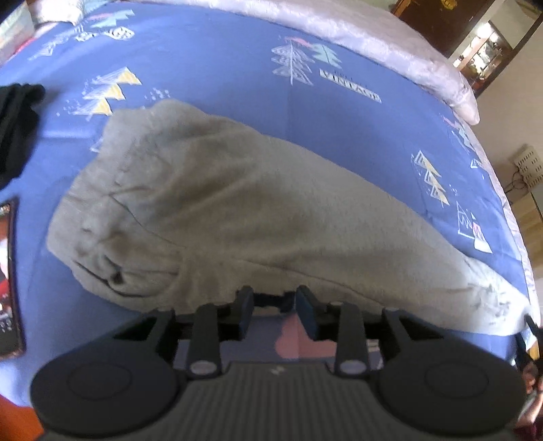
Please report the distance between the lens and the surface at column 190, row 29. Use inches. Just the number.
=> 16.2
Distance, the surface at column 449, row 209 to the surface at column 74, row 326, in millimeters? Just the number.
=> 588
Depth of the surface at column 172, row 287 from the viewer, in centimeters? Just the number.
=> 16.3
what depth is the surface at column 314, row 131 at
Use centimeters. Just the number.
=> 36.3
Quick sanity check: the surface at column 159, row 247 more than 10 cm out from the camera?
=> yes
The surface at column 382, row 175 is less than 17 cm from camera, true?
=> no
